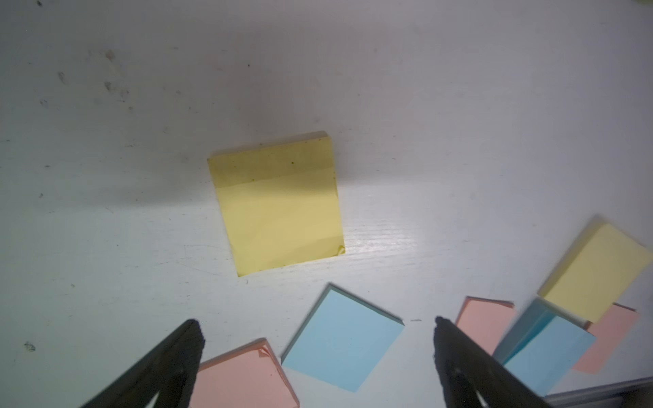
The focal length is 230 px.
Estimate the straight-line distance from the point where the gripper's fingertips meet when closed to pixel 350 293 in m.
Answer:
0.09

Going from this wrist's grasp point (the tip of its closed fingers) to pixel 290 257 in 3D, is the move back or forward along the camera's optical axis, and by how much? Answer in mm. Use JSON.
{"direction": "forward", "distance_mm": 66}

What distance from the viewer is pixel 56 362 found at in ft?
0.55

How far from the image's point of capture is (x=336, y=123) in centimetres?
14.7

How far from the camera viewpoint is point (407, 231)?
0.571 feet

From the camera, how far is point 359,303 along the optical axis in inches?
7.16

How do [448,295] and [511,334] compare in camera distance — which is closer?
[448,295]

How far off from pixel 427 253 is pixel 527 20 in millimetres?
157

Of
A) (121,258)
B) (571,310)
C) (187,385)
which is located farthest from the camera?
(571,310)

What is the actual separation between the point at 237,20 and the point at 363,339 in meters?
0.23

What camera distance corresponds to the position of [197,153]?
0.14 meters

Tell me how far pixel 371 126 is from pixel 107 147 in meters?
0.16

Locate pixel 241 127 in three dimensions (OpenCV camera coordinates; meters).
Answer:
(-0.049, -0.042, 0.141)

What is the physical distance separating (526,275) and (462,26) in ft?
0.65

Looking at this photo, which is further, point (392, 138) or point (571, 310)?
point (571, 310)

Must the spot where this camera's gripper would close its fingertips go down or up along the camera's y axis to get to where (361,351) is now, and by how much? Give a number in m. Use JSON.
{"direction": "down", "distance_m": 0.071}

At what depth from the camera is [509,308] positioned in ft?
0.68

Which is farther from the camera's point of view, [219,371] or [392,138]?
[219,371]

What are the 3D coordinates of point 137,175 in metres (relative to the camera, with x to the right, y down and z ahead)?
(-0.113, -0.015, 0.140)

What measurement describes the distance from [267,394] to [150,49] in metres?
0.25

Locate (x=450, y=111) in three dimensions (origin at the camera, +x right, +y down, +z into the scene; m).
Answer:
(0.085, -0.056, 0.153)

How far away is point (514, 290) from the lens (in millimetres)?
205

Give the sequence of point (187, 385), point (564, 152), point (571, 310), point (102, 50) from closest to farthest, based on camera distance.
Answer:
point (187, 385)
point (102, 50)
point (564, 152)
point (571, 310)

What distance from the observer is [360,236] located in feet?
0.56

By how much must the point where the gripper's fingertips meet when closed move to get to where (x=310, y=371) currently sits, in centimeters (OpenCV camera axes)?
(-1.1, 8.7, 10.2)

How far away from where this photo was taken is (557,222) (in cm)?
19.0

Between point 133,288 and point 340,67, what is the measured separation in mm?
195
